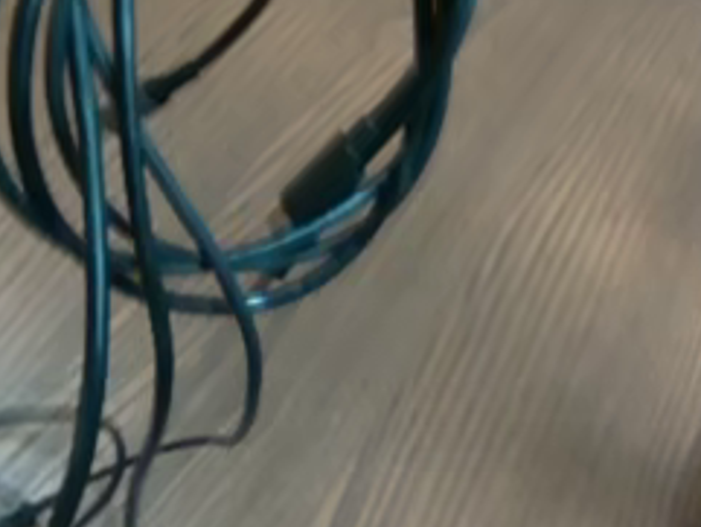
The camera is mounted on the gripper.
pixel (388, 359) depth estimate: 23.6 in
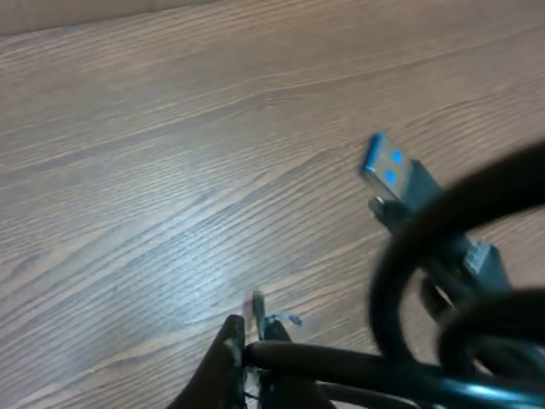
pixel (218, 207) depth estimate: 16.4 in
